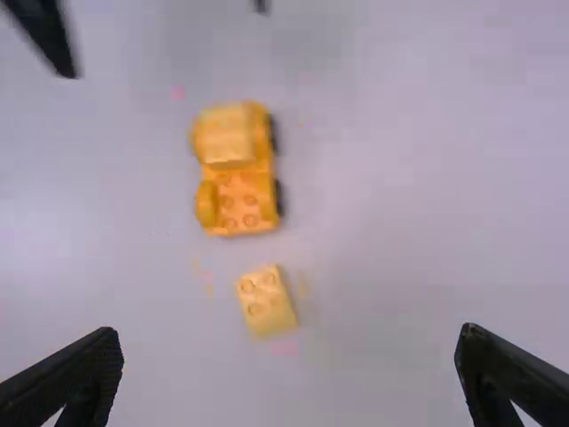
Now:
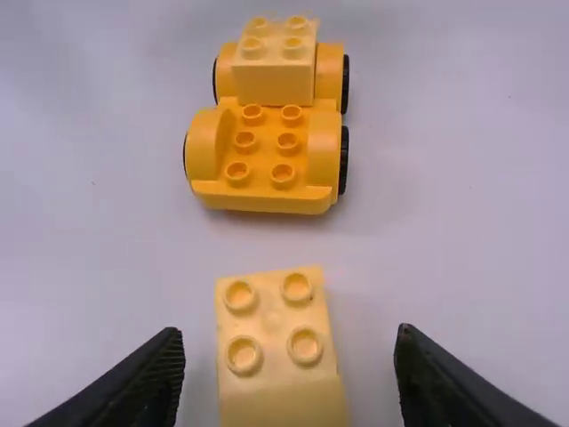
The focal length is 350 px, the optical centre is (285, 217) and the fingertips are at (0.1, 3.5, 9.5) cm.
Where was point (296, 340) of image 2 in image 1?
[272, 299]
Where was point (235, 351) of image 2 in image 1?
[249, 308]
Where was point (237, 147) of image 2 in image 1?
[223, 205]
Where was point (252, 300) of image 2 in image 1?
[252, 287]
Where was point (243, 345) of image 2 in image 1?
[252, 305]
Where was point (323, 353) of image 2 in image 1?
[284, 302]
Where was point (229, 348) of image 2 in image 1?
[247, 307]
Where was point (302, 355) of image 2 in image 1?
[275, 305]
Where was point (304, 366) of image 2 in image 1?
[277, 307]
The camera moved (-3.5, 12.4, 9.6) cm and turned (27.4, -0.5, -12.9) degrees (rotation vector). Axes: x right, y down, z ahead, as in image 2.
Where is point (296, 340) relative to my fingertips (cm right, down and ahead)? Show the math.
Same point in image 1: (272, 299)
Lens distortion: small
With the camera's turn undone = (272, 299) rotated by (-27.4, 0.5, 12.9) degrees = (226, 508)
Disparity in y = 508 - 340 = 168 px
Pixels from centre = 508 - 217 = 291 px
Depth = (focal length · move down - pixels from centre · move ahead) / disparity = (350 · 12.4 - 291 · 9.6) / 168 = (4340 - 2793.6) / 168 = 1546.4 / 168 = 9.2 cm
Right of the camera = (x - centre x) · depth / focal length = (296 - 285) · 9.2 / 350 = 0.3 cm
Down from the camera = (y - centre y) · depth / focal length = (340 - 217) · 9.2 / 350 = 3.2 cm
Offset = (right, down, depth) - fingertips = (0.3, 3.2, 9.2) - (0.1, 3.5, 9.5) = (0.2, -0.3, -0.3) cm
Between the fingers? yes
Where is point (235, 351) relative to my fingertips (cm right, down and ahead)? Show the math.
Same point in image 1: (249, 308)
Lens distortion: small
With the camera's turn undone = (249, 308) rotated by (-27.4, 0.5, 12.9) degrees = (194, 515)
Disparity in y = 515 - 351 = 164 px
Pixels from centre = 515 - 217 = 298 px
Depth = (focal length · move down - pixels from centre · move ahead) / disparity = (350 · 12.4 - 298 · 9.6) / 164 = (4340 - 2860.8) / 164 = 1479.2 / 164 = 9.0 cm
Right of the camera = (x - centre x) · depth / focal length = (235 - 285) · 9.0 / 350 = -1.3 cm
Down from the camera = (y - centre y) · depth / focal length = (351 - 217) · 9.0 / 350 = 3.4 cm
Offset = (right, down, depth) - fingertips = (-1.3, 3.4, 9.0) - (0.1, 3.5, 9.5) = (-1.4, -0.1, -0.5) cm
Between the fingers? yes
